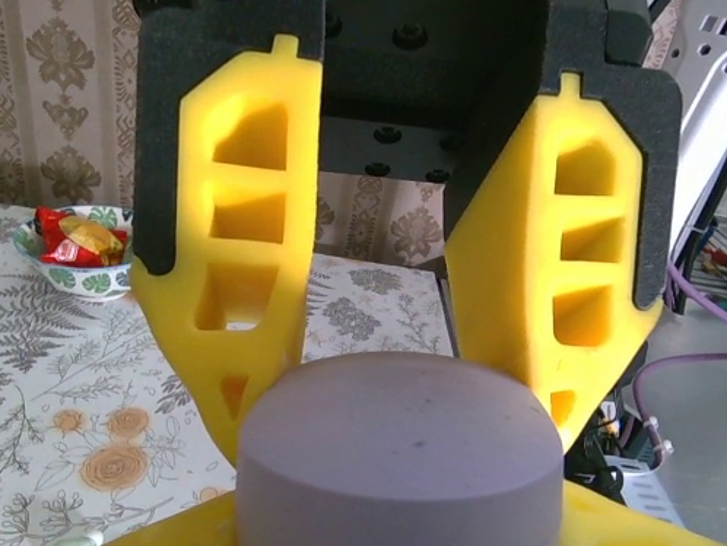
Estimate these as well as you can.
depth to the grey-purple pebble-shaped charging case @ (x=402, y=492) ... 0.05 metres
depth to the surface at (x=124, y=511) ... 0.34 metres
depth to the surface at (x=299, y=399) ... 0.07 metres
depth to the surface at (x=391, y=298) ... 0.62 metres
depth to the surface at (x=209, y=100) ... 0.08 metres
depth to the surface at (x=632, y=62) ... 0.09 metres
